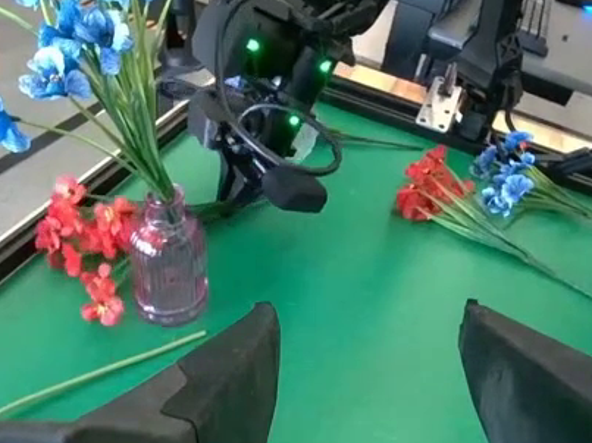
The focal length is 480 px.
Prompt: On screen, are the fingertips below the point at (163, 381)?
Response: No

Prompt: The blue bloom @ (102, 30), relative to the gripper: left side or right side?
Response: Left

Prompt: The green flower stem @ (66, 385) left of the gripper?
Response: Yes

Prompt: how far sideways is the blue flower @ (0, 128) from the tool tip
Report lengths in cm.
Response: 18 centimetres to the left

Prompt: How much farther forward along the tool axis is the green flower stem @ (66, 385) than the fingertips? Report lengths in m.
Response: Approximately 0.21 metres

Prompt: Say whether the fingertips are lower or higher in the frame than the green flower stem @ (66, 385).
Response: Higher

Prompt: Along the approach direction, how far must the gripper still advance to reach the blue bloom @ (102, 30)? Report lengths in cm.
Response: Approximately 19 centimetres

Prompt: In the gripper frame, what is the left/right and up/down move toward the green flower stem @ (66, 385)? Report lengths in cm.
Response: 21 centimetres to the left, 17 centimetres down

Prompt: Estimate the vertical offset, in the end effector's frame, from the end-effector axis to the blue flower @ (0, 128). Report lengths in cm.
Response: 3 centimetres up

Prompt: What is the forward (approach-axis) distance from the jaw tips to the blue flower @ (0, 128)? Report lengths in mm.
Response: Approximately 152 millimetres

